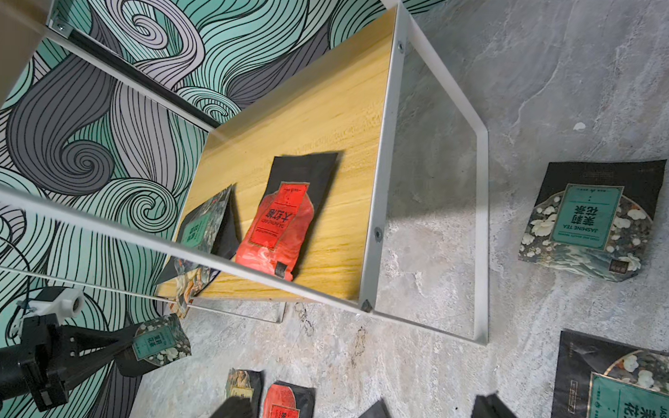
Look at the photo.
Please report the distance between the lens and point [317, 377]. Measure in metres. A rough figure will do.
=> 0.36 metres from the camera.
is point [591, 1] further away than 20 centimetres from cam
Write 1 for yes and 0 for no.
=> 1
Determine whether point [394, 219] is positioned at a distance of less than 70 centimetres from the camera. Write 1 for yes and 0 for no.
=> 1
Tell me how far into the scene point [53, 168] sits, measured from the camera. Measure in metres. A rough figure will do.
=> I'd say 0.68 metres.
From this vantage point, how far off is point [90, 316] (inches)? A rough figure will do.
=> Its depth is about 26 inches.
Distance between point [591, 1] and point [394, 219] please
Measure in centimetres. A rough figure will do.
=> Around 27 centimetres, point to point.
